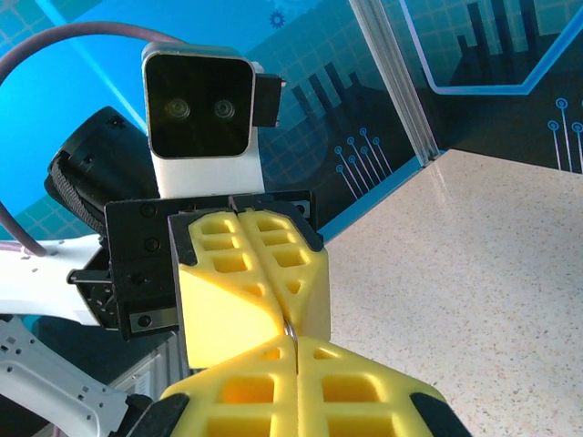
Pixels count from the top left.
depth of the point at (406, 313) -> 0.538 m or so.
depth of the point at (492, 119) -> 0.657 m or so.
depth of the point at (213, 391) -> 0.065 m or so.
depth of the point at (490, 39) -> 0.558 m or so.
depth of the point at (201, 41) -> 0.656 m or so.
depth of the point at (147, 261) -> 0.154 m or so.
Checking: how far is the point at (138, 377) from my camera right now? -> The point at (138, 377) sits about 0.769 m away.
